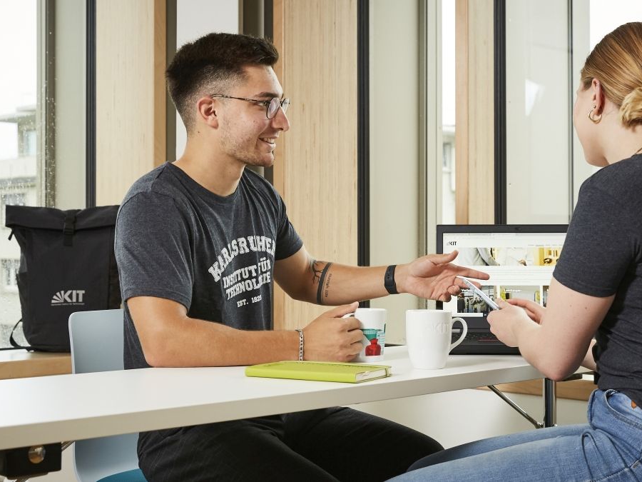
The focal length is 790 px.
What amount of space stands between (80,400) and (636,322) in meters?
0.83

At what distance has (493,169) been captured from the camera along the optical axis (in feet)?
8.82

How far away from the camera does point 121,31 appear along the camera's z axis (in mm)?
3496

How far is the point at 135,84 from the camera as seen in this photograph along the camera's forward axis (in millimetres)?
3460

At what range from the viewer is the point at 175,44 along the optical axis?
3.49 meters

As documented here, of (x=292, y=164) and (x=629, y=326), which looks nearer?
(x=629, y=326)

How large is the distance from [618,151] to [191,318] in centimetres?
84

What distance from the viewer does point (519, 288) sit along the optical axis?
1981mm

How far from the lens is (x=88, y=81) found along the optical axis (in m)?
3.51

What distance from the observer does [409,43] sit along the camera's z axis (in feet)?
10.3

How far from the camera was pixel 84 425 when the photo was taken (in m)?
0.99

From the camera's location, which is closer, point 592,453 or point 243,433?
point 592,453

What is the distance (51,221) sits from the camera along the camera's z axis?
113 inches

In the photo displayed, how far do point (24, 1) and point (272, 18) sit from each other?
105cm

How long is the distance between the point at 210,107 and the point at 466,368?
889 millimetres

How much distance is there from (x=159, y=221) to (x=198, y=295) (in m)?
0.18

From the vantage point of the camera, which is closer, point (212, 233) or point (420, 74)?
point (212, 233)

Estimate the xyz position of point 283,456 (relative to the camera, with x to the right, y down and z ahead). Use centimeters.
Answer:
(-7, 38, 137)

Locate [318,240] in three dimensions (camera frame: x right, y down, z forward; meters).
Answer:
(-0.01, 0.00, 3.20)

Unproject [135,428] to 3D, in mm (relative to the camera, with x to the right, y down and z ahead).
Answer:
(-240, 242, 1026)

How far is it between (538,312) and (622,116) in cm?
46

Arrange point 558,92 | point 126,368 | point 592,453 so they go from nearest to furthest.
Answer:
point 592,453 → point 126,368 → point 558,92

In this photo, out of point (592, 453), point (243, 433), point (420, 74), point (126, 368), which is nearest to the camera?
point (592, 453)
